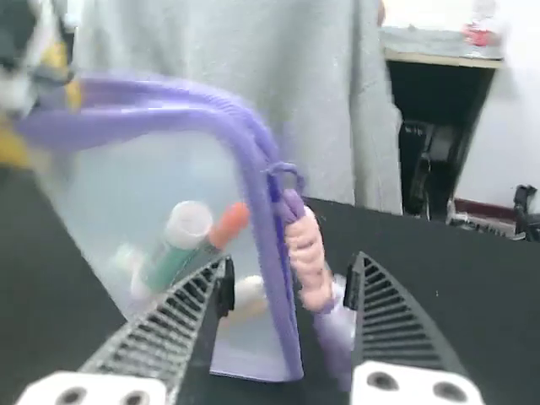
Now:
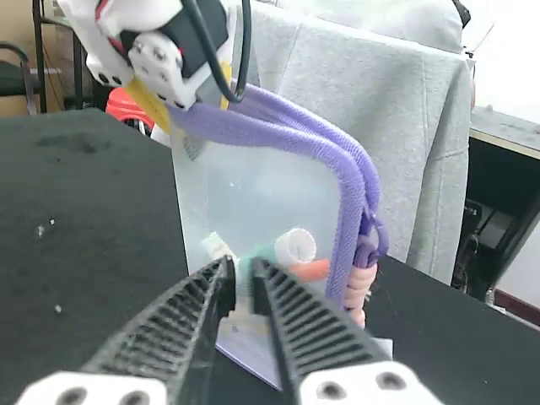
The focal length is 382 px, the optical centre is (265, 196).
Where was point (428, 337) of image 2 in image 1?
[380, 266]
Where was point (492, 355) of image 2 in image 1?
[444, 264]
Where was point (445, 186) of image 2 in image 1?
[370, 115]
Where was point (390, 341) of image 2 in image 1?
[343, 281]
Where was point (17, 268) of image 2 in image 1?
out of view
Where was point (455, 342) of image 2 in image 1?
[406, 262]
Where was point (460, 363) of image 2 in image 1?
[414, 281]
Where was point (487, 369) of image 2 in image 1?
[441, 279]
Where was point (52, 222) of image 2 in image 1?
out of view
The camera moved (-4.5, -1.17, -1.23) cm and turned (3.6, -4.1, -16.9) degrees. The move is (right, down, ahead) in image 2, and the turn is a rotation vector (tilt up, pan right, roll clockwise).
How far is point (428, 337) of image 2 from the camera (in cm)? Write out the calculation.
Same point in image 1: (380, 266)
Lens distortion: small
Without the rotation = (380, 266) rotated by (-3.6, 4.1, 16.9) degrees = (382, 329)
Parallax in x = 382 − 428 = -46 px
Pixels from centre = 382 − 265 = 117 px
Depth = (focal length × move right − pixels from centre × move ahead) / parallax = (382 × (-4.5) − 117 × (-1.23)) / (-46) = (-1719 − (-143.91)) / (-46) = -1575.09 / (-46) = 34.2 cm
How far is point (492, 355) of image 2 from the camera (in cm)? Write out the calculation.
Same point in image 1: (444, 264)
Lens distortion: small
Without the rotation = (444, 264) rotated by (-3.6, 4.1, 16.9) degrees = (449, 348)
Parallax in x = 449 − 492 = -43 px
Pixels from centre = 449 − 265 = 184 px
Depth = (focal length × move right − pixels from centre × move ahead) / parallax = (382 × (-4.5) − 184 × (-1.23)) / (-43) = (-1719 − (-226.32)) / (-43) = -1492.68 / (-43) = 34.7 cm
